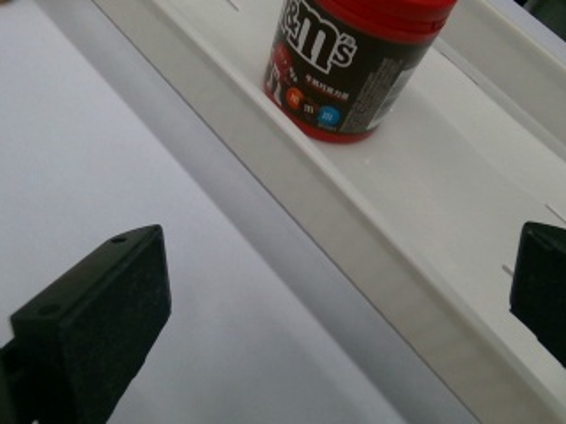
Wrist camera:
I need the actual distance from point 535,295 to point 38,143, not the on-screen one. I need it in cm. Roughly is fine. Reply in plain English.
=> Point 38,143 lies at a distance from point 535,295 of about 17 cm.
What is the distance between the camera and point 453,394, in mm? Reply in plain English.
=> The estimated depth of point 453,394 from the camera is 140 mm.
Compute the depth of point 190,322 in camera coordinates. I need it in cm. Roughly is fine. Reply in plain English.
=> Point 190,322 has a depth from the camera of 13 cm.
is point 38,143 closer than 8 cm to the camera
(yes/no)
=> No.
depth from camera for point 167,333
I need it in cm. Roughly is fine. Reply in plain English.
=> The distance between the lens and point 167,333 is 13 cm.
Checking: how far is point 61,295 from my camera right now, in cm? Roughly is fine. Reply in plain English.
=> The distance between the lens and point 61,295 is 6 cm.
